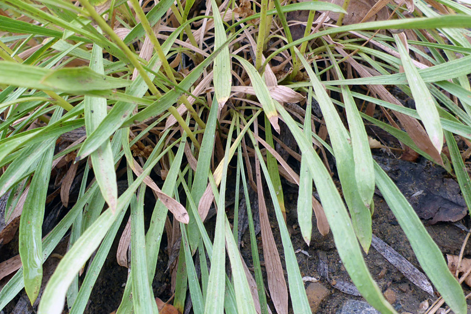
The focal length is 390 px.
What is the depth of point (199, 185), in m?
0.238
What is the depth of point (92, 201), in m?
0.250
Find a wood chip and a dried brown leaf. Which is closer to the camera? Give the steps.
Wood chip: pixel (402, 265), depth ≈ 25.8 cm
Dried brown leaf: pixel (163, 196), depth ≈ 21.0 cm
Comparison: 21.0 < 25.8
Answer: dried brown leaf
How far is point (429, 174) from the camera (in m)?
0.293
